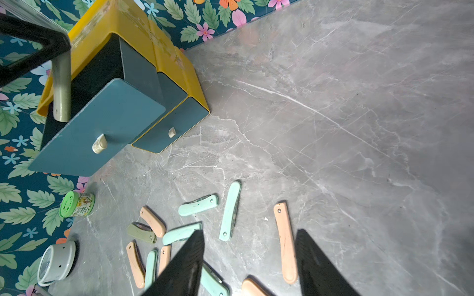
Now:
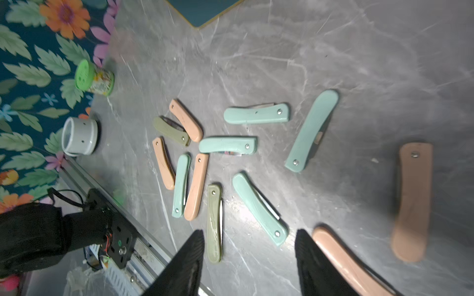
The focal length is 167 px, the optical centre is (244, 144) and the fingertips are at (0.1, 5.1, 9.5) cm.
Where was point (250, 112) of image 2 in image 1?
[194, 205]
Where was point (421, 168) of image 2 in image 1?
[283, 218]
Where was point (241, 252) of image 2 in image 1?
out of view
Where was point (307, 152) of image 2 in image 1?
[230, 224]
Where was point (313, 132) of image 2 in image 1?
[231, 209]
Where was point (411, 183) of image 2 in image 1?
[281, 228]
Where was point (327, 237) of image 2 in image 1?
[250, 284]
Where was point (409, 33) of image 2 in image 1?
[265, 144]
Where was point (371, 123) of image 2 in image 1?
[259, 196]
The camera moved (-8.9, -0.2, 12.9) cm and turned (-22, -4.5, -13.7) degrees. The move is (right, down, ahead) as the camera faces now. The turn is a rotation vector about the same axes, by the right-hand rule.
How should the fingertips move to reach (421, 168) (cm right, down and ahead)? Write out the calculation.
Match in image 1: (283, 218)
Lens distortion: small
Corrected for the turn = (283, 218) rotated by (22, 4.5, 13.7) degrees = (283, 159)
Shift in x = 283 - 421 = -138 px
Pixels from centre = 283 - 244 = 39 px
Depth = (focal length * move right - pixels from centre * move ahead) / shift = (167 * (-8.9) - 39 * 12.9) / (-138) = (-1486.3 - 503.1) / (-138) = -1989.4 / (-138) = 14.4 cm
Right of the camera ~ 15.4 cm
Down from the camera ~ 2.0 cm
Offset = (right, down, depth) - fingertips = (15.4, 2.0, 14.4) - (0.1, 5.1, 9.5) = (15.3, -3.1, 4.9) cm
If I closed now, would that point be between the fingertips? no
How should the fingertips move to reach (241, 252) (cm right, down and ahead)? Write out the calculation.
Match in image 1: out of view, so can't triangulate
Depth ~ 22.1 cm
Right of the camera ~ -0.4 cm
Down from the camera ~ 13.5 cm
Offset = (right, down, depth) - fingertips = (-0.4, 13.5, 22.1) - (0.1, 5.1, 9.5) = (-0.5, 8.4, 12.6) cm
If I closed now, would that point be between the fingertips? no
